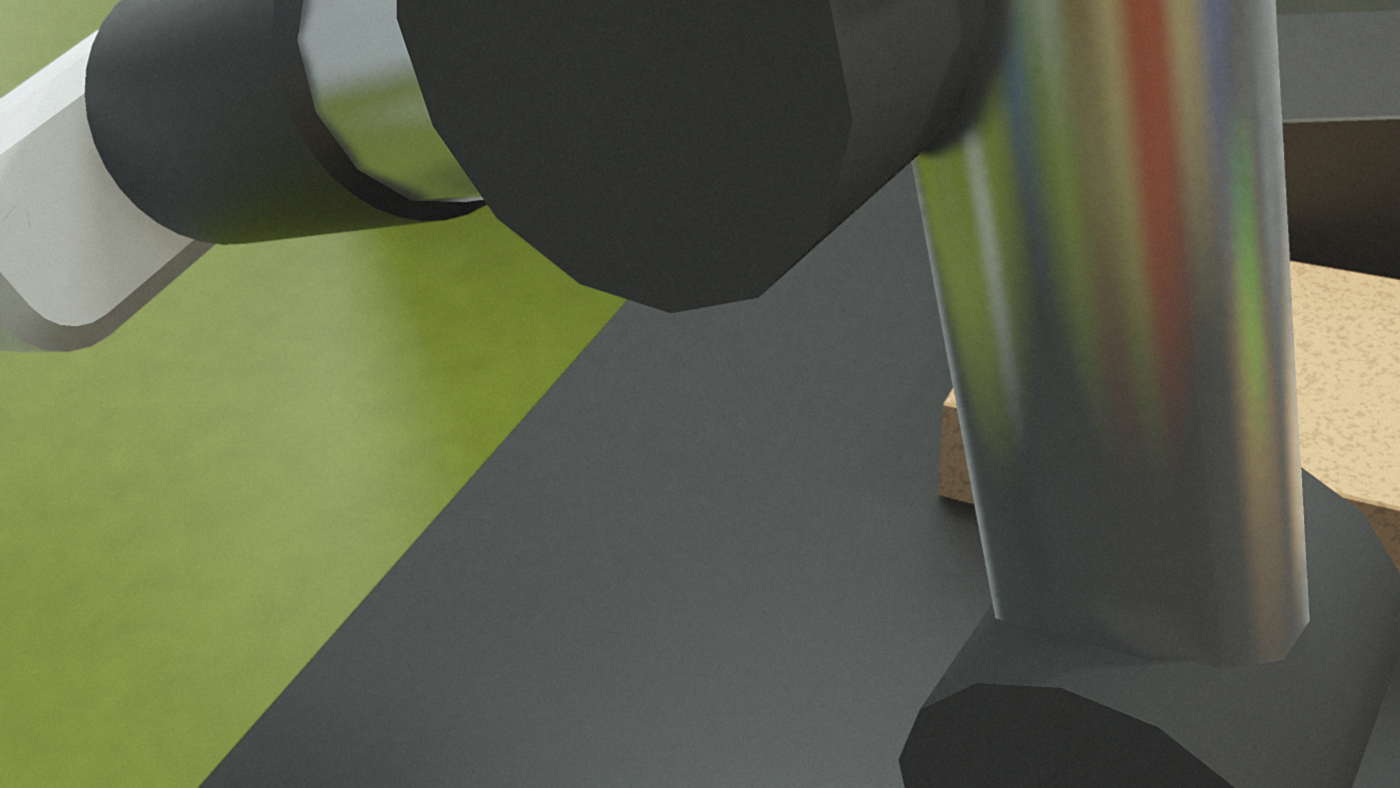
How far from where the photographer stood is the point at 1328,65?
0.509 meters

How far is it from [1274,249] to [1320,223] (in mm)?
350

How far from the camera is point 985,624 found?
0.744 ft

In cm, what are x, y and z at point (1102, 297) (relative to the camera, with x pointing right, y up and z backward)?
(4.9, 1.2, -17.4)

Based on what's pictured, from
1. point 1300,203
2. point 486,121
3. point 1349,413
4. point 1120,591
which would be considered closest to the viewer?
point 486,121

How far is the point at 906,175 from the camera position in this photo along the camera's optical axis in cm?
63.2

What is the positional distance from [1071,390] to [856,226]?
1.379 feet

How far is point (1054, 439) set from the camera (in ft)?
0.616

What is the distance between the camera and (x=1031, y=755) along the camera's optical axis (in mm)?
207

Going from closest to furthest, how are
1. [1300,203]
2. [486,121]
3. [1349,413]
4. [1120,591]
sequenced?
[486,121] → [1120,591] → [1349,413] → [1300,203]

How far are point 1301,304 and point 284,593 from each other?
3.845 ft

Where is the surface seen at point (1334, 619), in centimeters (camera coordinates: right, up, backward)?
(9.6, -3.4, -21.6)

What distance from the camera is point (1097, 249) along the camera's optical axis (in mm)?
171

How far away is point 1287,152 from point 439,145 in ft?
1.212

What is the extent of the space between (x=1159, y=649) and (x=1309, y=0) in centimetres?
82.8

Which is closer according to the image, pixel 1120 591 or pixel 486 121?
pixel 486 121

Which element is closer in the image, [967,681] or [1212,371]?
[1212,371]

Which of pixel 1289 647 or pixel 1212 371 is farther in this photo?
pixel 1289 647

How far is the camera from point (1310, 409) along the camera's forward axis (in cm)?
41.8

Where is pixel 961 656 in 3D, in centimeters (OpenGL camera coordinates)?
(4.1, -4.1, -22.2)

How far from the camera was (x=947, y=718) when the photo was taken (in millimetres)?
214

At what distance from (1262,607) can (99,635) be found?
4.560 ft

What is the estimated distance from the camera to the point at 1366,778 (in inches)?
13.99
